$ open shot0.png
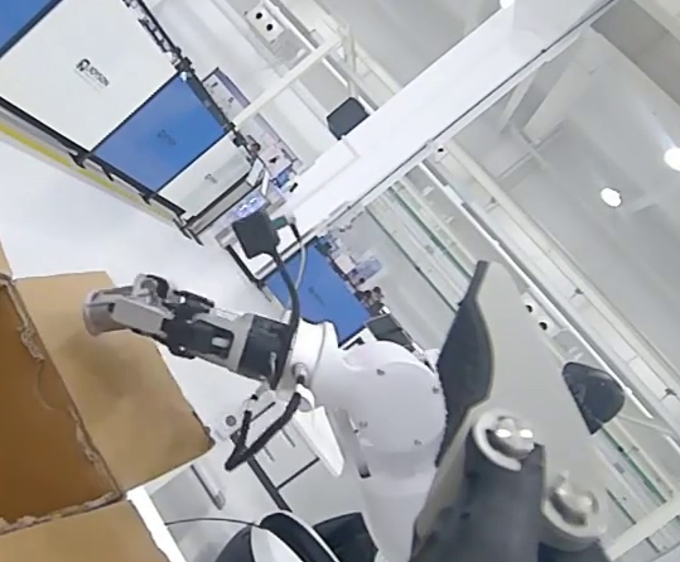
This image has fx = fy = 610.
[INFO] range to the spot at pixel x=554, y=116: 7.6 m
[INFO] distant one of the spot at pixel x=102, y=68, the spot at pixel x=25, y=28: the spot at pixel x=102, y=68
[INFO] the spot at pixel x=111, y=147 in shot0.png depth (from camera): 4.5 m
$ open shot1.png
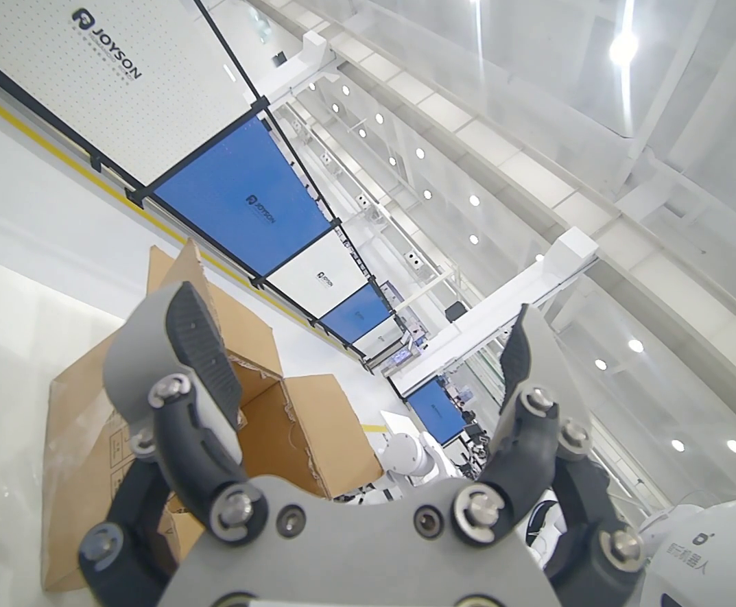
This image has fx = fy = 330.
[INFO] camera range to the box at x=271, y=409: 0.6 m
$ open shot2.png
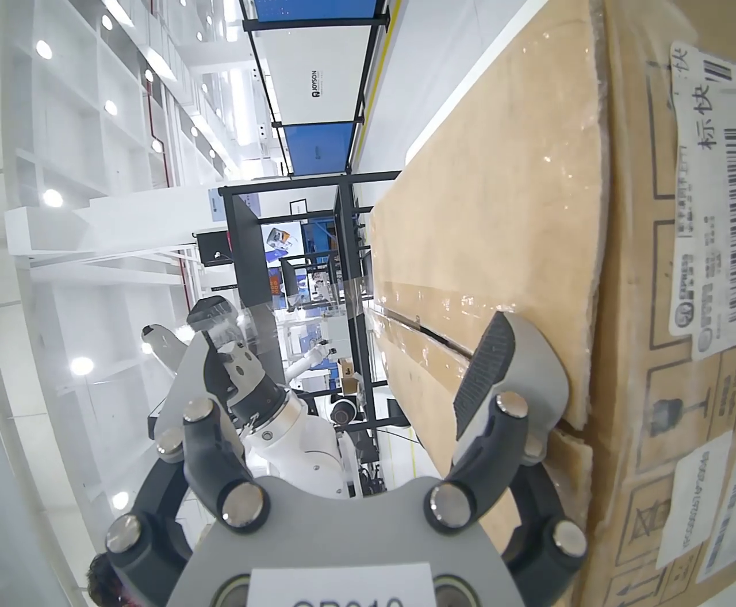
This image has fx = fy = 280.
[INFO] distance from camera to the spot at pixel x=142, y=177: 4.0 m
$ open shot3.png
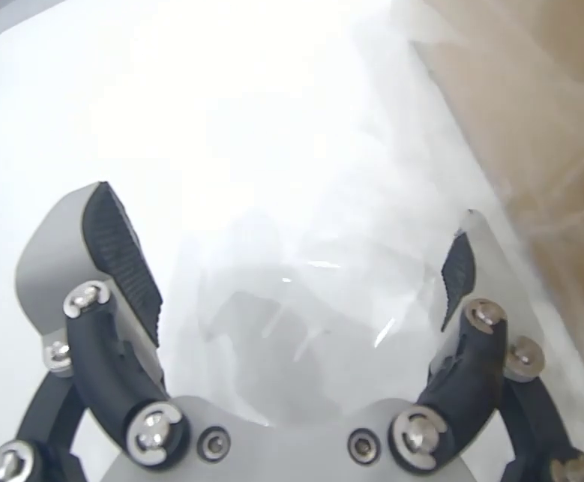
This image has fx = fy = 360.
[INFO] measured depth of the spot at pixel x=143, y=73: 0.2 m
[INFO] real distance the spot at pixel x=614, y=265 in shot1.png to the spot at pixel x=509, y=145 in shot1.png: 2.8 m
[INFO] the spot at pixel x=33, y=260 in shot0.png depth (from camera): 2.5 m
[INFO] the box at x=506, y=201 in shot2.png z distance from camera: 0.1 m
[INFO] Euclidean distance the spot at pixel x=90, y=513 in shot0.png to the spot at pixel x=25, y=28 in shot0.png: 3.4 m
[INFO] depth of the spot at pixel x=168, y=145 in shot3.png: 0.2 m
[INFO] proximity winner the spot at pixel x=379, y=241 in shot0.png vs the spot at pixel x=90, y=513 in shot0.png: the spot at pixel x=90, y=513 in shot0.png
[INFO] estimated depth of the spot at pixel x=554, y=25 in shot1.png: 4.0 m
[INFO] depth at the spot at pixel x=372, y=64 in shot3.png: 0.2 m
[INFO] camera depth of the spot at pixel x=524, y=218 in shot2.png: 0.1 m
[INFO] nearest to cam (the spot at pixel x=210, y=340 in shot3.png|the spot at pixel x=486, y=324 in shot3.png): the spot at pixel x=486, y=324 in shot3.png
